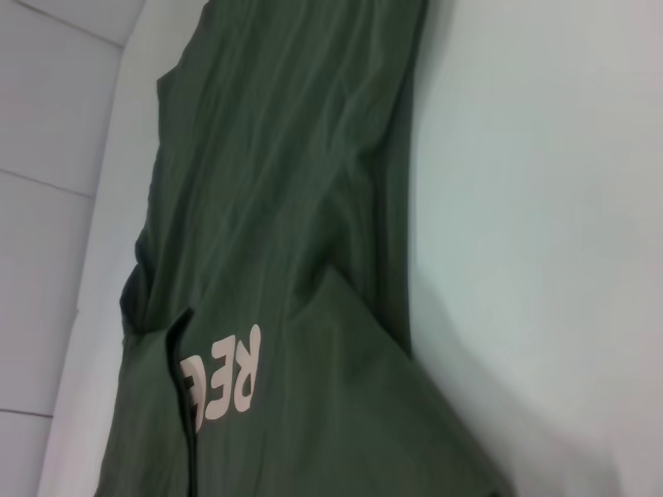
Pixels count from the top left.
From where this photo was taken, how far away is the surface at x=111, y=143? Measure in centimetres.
113.7 centimetres from the camera.
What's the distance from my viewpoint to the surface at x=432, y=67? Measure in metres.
0.312 metres.
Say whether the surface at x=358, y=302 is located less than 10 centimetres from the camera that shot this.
no
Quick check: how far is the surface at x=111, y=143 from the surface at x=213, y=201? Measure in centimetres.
I get 68.9 centimetres.
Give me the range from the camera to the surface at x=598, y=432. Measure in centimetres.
Somewhere near 19.7 centimetres.
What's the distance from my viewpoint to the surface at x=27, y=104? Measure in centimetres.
About 114.1 centimetres from the camera.
